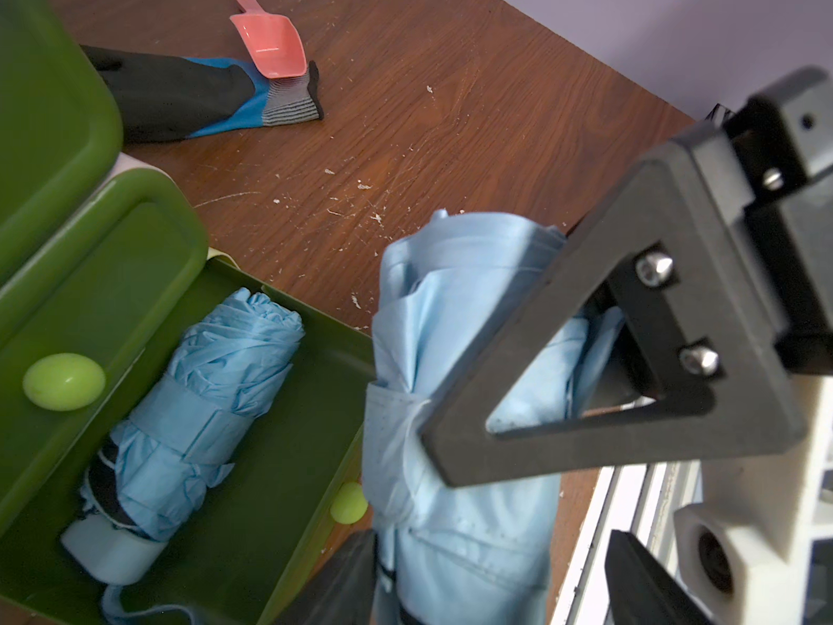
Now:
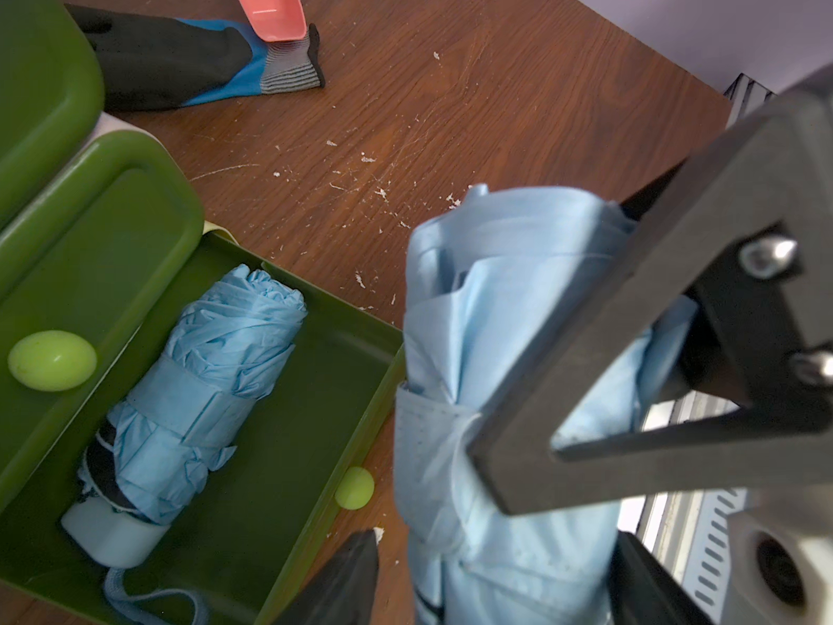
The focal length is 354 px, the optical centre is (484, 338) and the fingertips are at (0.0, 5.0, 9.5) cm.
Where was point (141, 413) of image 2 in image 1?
[143, 431]
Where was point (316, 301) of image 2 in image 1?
[313, 322]
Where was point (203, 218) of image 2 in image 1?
[207, 245]
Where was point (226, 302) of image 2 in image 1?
[228, 324]
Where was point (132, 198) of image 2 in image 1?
[143, 229]
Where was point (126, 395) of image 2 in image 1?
[129, 414]
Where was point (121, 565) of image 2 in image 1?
[119, 582]
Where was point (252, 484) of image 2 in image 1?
[248, 501]
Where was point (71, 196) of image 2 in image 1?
[89, 229]
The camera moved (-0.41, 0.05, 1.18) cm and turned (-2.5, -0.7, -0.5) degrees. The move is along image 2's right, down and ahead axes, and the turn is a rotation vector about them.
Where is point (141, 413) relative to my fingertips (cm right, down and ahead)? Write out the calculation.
Match in image 1: (143, 431)
Lens distortion: small
Corrected for the turn = (143, 431) rotated by (2.5, 0.7, 0.5) degrees = (154, 411)
Disparity in x = 154 - 141 = 13 px
Pixels from centre = 154 - 484 = -330 px
Depth = (focal length * move right - pixels from centre * move ahead) / disparity = (354 * (-0.41) - (-330) * 1.18) / 13 = (-145.14 - (-389.4)) / 13 = 244.26 / 13 = 18.8 cm
Right of the camera ≈ -18.3 cm
Down from the camera ≈ 3.7 cm
Offset = (right, down, depth) - fingertips = (-18.3, 3.7, 18.8) - (0.0, 5.0, 9.5) = (-18.3, -1.3, 9.3) cm
Is that point where the fingertips would close? no
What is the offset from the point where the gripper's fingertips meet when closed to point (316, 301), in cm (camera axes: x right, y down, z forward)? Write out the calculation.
Match in image 1: (313, 322)
Lens distortion: small
Corrected for the turn = (313, 322) rotated by (2.5, 0.7, 0.5) degrees = (318, 305)
Disparity in y = 305 - 301 = 4 px, too small to triangulate
Depth by eye ≈ 25.7 cm
Right of the camera ≈ -12.3 cm
Down from the camera ≈ -2.5 cm
Offset = (right, down, depth) - fingertips = (-12.3, -2.5, 25.7) - (0.0, 5.0, 9.5) = (-12.3, -7.5, 16.2) cm
Is that point where the fingertips would close? no
